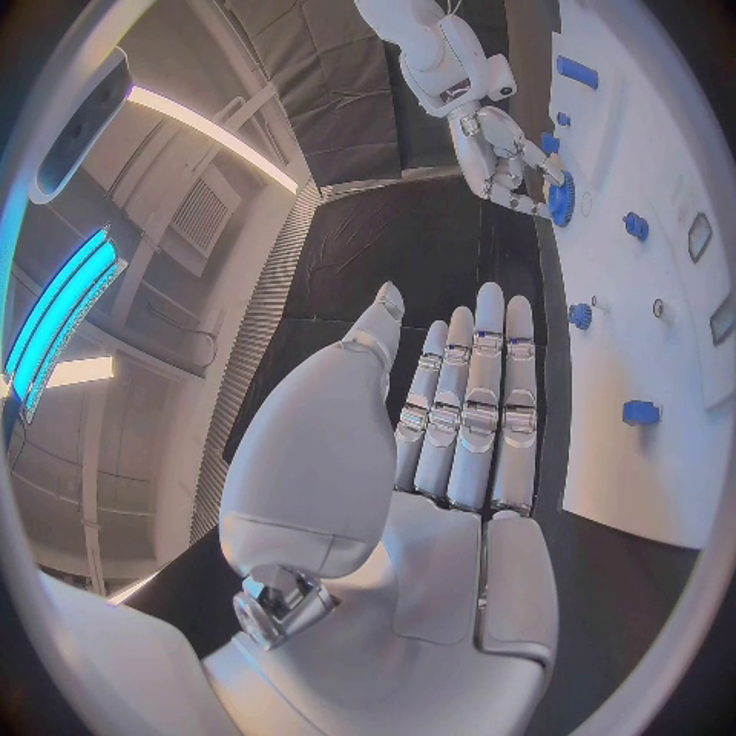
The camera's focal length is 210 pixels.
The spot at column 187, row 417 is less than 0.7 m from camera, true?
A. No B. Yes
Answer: A. No
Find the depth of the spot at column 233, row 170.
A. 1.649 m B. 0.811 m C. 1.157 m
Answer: A. 1.649 m
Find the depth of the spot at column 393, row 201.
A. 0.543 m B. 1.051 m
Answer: B. 1.051 m
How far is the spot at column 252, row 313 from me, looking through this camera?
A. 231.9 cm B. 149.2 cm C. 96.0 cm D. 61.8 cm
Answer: B. 149.2 cm
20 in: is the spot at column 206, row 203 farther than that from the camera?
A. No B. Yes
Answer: B. Yes
